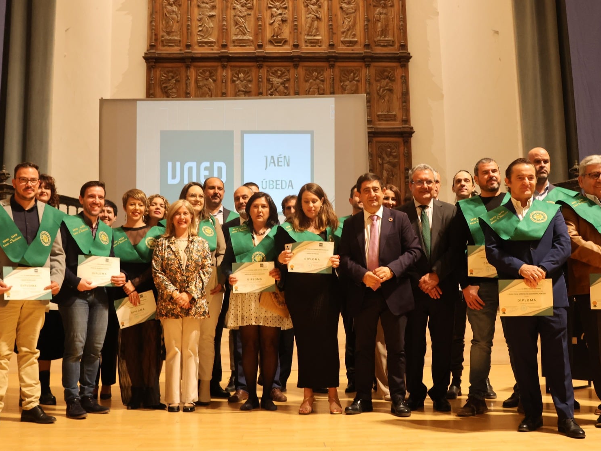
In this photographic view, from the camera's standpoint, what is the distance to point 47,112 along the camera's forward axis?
869 cm

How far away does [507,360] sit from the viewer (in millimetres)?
6710

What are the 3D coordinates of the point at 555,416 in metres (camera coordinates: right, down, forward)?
(1.51, 1.13, 3.97)

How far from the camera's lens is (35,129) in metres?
8.55

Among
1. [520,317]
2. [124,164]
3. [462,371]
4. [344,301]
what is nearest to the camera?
[520,317]

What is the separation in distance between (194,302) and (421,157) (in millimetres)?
6889

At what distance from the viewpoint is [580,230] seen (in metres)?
3.79

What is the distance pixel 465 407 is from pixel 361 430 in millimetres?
790

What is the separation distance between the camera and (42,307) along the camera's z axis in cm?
396

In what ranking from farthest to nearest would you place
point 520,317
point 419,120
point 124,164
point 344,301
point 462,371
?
1. point 419,120
2. point 124,164
3. point 462,371
4. point 344,301
5. point 520,317

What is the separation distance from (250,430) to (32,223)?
177cm

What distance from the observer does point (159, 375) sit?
4.65 meters

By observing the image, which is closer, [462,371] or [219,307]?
[219,307]

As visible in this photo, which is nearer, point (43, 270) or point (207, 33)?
point (43, 270)

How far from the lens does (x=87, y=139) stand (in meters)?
9.84

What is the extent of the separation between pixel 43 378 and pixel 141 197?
4.74 feet

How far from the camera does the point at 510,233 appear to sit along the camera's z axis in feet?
11.8

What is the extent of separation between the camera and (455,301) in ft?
14.0

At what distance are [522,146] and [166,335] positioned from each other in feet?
19.5

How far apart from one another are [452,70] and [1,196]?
6868mm

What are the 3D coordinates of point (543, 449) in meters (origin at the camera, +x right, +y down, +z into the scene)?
(1.14, 1.05, 3.14)

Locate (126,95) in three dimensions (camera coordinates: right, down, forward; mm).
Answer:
(-2742, -2039, 10525)

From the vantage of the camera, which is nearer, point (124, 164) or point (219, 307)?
point (219, 307)
